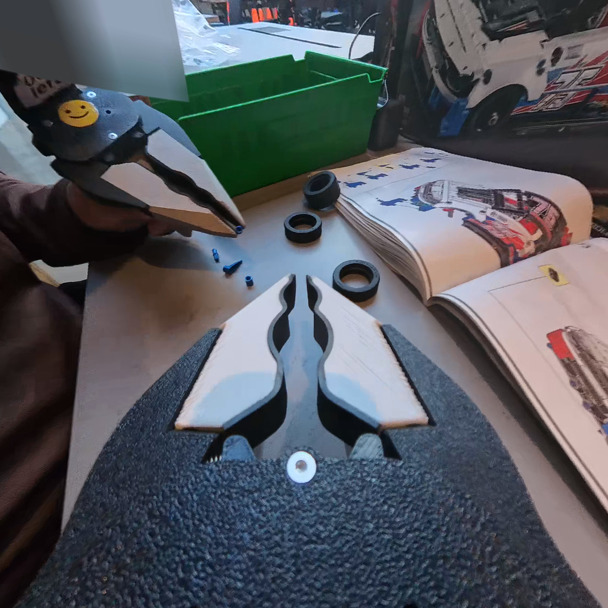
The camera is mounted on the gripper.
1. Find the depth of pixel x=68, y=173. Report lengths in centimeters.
The distance from the camera to pixel x=68, y=173 is 18.3 centimetres.
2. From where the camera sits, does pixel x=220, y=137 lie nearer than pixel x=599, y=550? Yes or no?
No
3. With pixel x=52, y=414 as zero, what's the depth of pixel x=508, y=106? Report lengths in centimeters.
The front-to-back separation from pixel x=52, y=414 back to pixel x=508, y=106 is 9.9 centimetres.
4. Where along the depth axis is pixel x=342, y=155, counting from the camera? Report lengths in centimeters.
The depth at pixel x=342, y=155 is 40.1 centimetres.
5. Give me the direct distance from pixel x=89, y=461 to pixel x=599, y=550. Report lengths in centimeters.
Pixel x=89, y=461 and pixel x=599, y=550 are 29.1 centimetres apart.
